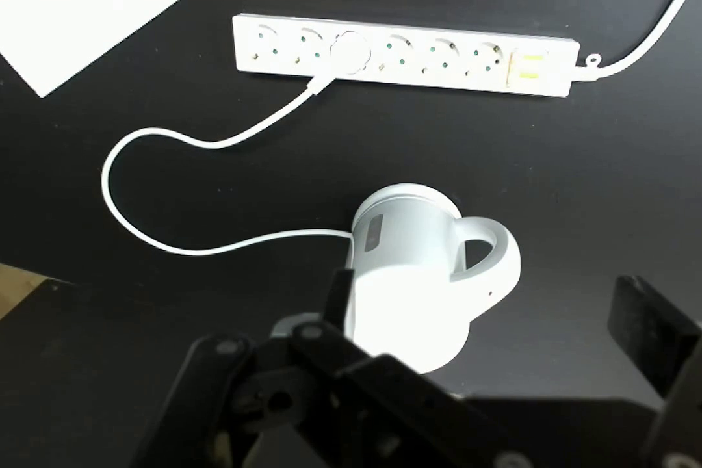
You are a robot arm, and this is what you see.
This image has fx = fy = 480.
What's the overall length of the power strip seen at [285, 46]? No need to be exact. Maybe 32 cm.
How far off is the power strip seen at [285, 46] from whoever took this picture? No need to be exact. Looks like 46 cm.
